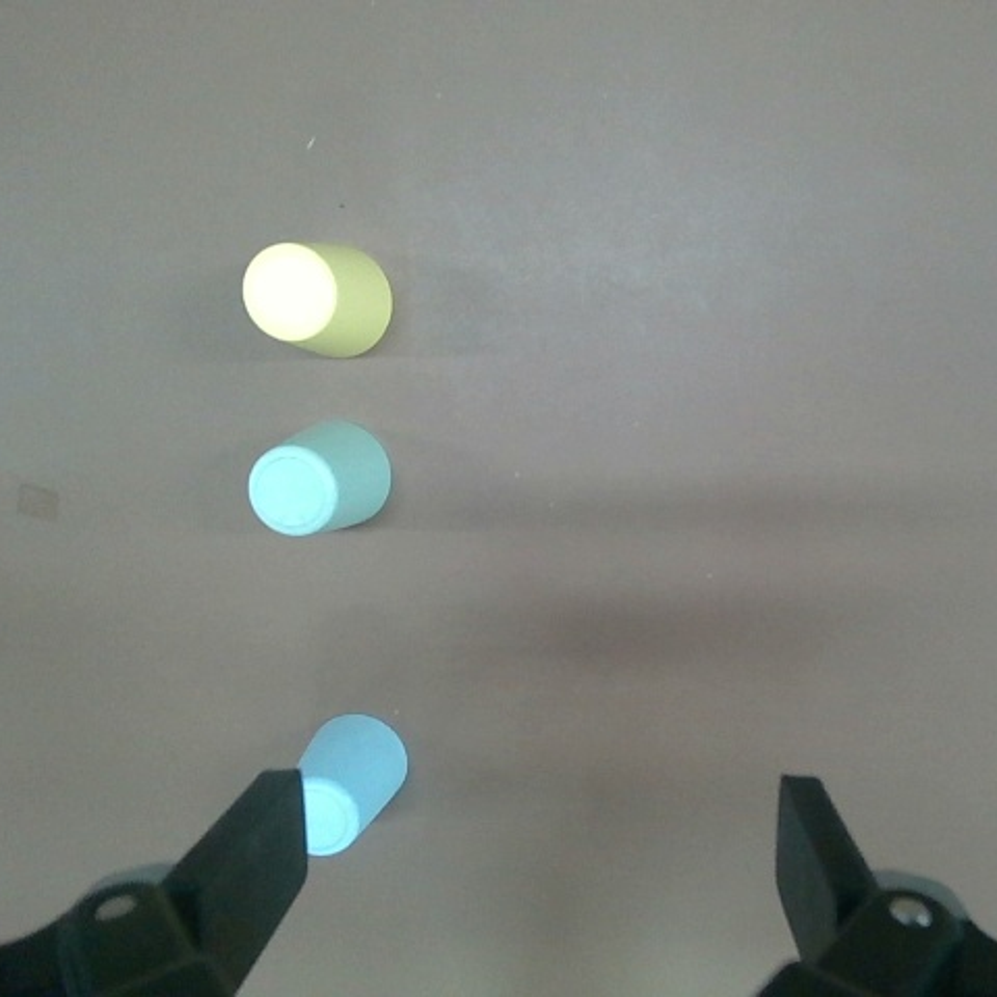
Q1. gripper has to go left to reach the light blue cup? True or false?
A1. True

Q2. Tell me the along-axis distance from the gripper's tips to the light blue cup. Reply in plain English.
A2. 14.3 inches or so.

